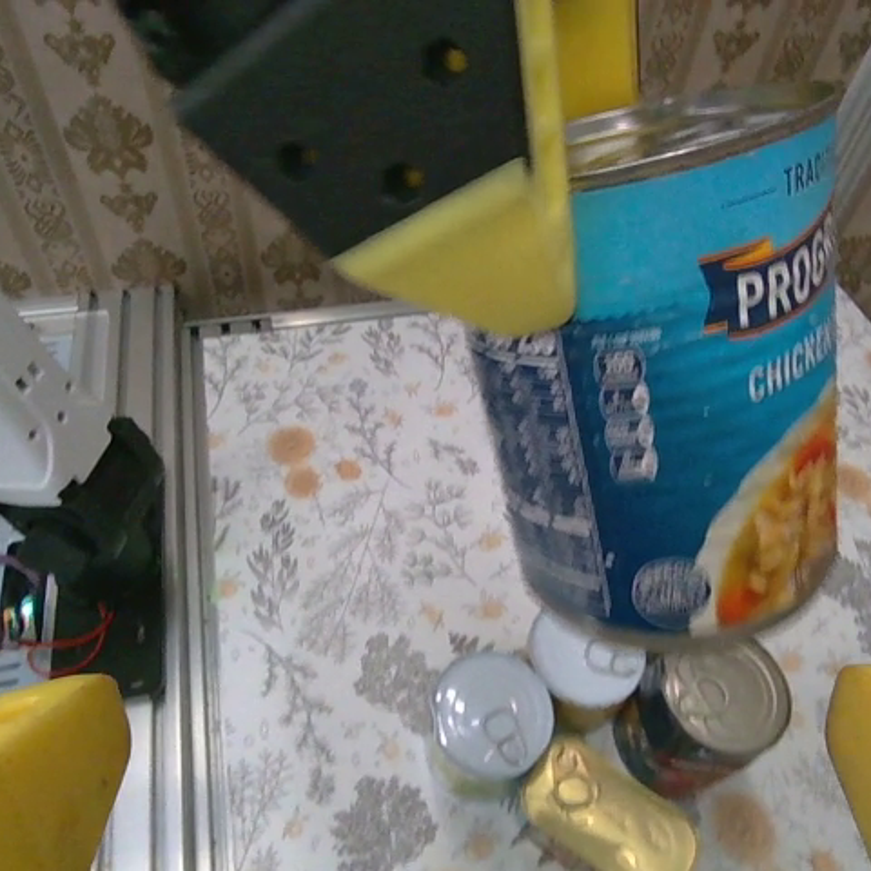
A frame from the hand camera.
(1) What distance separates the lid at (490, 703) from the blue-labelled can at (665, 425)?
Solution: 0.331 m.
(2) Now determine: the blue-labelled can at (665, 425) or the lid at (490, 703), which is farther from the camera?
Solution: The lid.
(3) Compared to 0.14 m, is the blue-labelled can at (665, 425) wider?
Solution: No.
(4) What size is the blue-labelled can at (665, 425) along its longest edge?
Solution: 0.116 m.
(5) Can you estimate how wide the lid at (490, 703) actually is?
Solution: 0.071 m.
